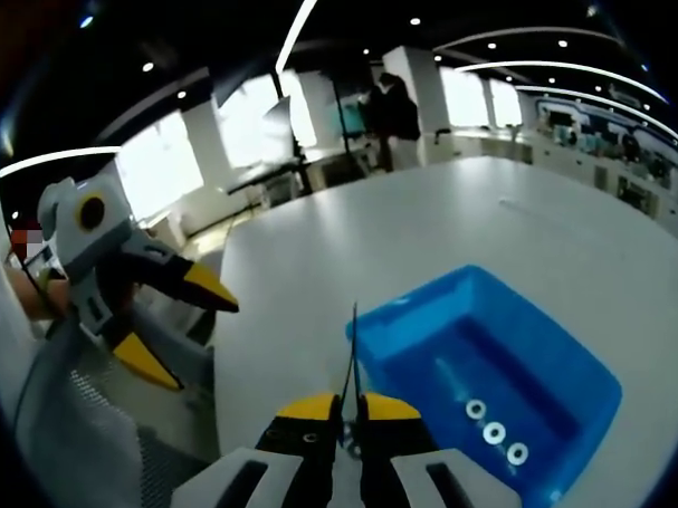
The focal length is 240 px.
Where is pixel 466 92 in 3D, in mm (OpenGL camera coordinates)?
(2559, 3473, -3553)

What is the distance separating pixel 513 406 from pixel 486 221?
0.327 metres

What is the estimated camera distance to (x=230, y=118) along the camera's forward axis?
3250 mm

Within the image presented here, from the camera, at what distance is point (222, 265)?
1.438 ft

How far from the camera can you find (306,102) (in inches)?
138.00

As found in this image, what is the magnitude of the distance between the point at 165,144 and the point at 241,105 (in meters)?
1.495

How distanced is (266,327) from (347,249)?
0.174 metres

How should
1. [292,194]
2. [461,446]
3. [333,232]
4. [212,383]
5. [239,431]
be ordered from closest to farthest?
[461,446] → [239,431] → [212,383] → [333,232] → [292,194]

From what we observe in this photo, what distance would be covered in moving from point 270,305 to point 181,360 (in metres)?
0.132

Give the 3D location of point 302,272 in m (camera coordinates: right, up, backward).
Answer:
(-0.053, -0.027, -0.336)

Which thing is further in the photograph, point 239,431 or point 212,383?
point 212,383

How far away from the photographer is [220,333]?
0.846 feet

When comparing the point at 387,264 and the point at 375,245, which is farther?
the point at 375,245

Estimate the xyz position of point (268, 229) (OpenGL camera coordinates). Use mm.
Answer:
(-168, 61, -551)

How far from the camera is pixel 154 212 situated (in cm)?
335.5

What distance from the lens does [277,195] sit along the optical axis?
2307mm

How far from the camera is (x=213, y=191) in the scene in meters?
3.669

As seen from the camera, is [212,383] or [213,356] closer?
[212,383]

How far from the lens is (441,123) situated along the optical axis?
3.285 metres

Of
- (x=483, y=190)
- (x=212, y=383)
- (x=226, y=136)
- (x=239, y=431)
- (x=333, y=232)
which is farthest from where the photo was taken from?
(x=226, y=136)

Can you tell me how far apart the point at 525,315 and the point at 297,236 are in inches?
16.07

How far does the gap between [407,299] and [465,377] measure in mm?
78

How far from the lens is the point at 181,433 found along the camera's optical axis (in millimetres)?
131
